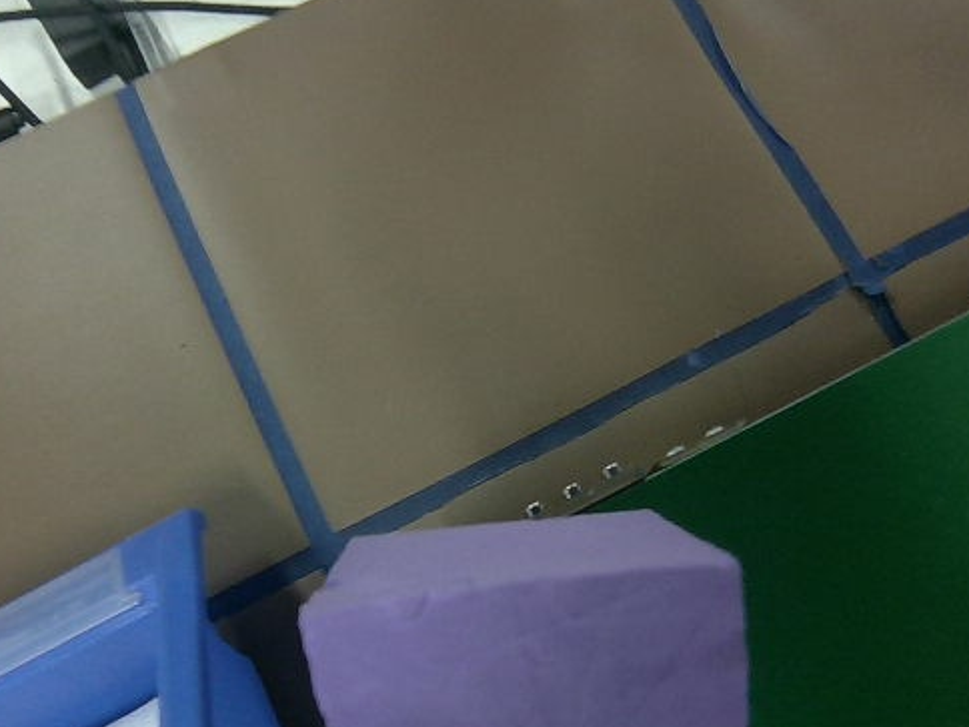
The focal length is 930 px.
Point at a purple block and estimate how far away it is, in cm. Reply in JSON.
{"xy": [531, 681], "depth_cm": 12.6}
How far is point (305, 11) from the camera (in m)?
0.43
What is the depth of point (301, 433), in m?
0.38
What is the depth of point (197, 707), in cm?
24.2
